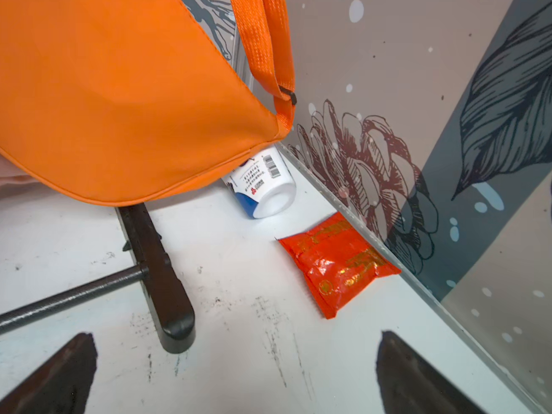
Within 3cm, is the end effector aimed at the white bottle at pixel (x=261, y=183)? no
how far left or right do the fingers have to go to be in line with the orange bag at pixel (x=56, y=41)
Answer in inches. left by 4.4in
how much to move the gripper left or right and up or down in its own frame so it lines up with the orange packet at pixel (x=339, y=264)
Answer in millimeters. right by 98mm, down by 96mm
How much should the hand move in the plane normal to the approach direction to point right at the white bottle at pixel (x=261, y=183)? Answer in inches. right by 1.0in, down by 1.8in
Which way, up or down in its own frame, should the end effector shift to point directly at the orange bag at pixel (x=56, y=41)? up
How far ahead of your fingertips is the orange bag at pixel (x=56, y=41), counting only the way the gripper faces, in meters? 0.128m
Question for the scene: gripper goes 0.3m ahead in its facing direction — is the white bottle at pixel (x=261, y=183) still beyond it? no
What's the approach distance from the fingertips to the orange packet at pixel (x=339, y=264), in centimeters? 14.9cm
